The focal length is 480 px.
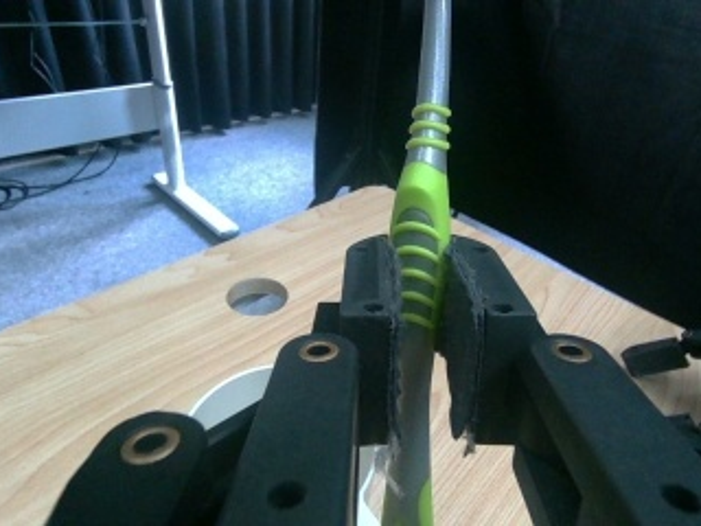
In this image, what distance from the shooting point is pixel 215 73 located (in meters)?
2.15

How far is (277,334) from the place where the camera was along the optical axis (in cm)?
36.4

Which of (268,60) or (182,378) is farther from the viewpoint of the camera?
(268,60)

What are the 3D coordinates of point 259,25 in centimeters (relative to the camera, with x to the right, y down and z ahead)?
(-42.0, -110.8, 223.2)

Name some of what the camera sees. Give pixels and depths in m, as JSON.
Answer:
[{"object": "white mug", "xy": [228, 397], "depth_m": 0.203}]

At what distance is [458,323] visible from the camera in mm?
87

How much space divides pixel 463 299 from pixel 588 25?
1.26m

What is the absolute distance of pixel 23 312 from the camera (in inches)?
47.89

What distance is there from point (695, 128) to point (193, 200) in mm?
1449

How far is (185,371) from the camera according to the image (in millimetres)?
329

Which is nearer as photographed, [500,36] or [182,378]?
[182,378]

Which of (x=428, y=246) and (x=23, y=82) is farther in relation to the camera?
(x=23, y=82)

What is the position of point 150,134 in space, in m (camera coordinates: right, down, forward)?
(-0.882, -0.566, 2.139)

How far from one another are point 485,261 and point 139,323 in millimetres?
331

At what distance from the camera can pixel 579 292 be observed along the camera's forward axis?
44.0cm

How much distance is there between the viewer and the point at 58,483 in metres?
0.26

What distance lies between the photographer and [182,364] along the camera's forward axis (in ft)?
1.10

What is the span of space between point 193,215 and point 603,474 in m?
1.70
